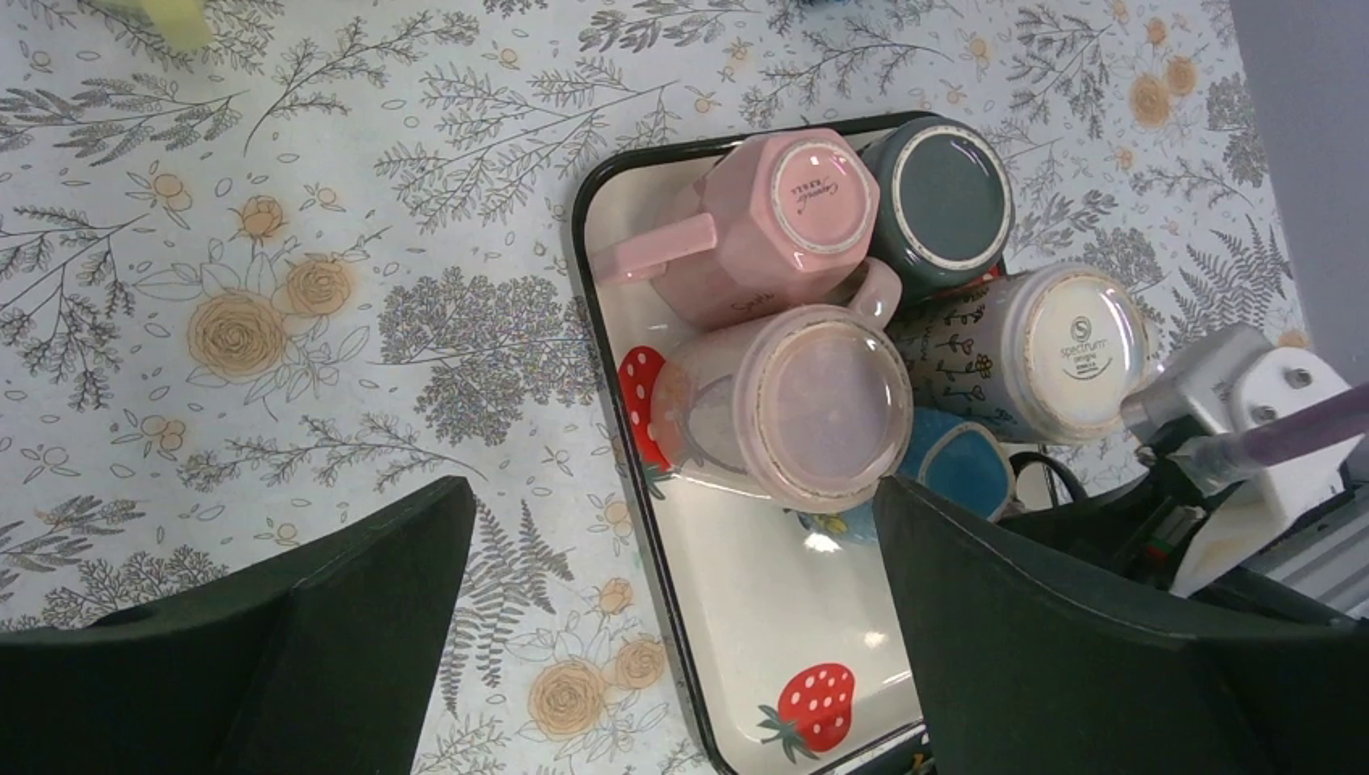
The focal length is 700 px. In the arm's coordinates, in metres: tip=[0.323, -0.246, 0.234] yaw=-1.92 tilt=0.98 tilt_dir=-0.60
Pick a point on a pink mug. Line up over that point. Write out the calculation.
Pink mug: pixel (799, 404)
Spot straight below the gripper: (536, 456)
Gap right in the picture: about 0.086 m
Gap up in the picture: about 0.023 m
Picture right, in the arm's axes = (cos(yaw), sin(yaw)) = (cos(-1.92), sin(-1.92)) = (-0.342, -0.940)
Picture up, in the arm's axes = (-sin(yaw), cos(yaw)) = (0.940, -0.342)
Move = gap right * picture right + gap up * picture up = 0.086 * (-0.342, -0.940) + 0.023 * (0.940, -0.342) = (-0.008, -0.089) m
Target = tip + move = (0.323, -0.246) + (-0.008, -0.089) = (0.315, -0.335) m
Length of the move = sqrt((-0.008)^2 + (-0.089)^2) = 0.089 m
Already lined up (within 0.02 m)? 0.089 >= 0.02, so no
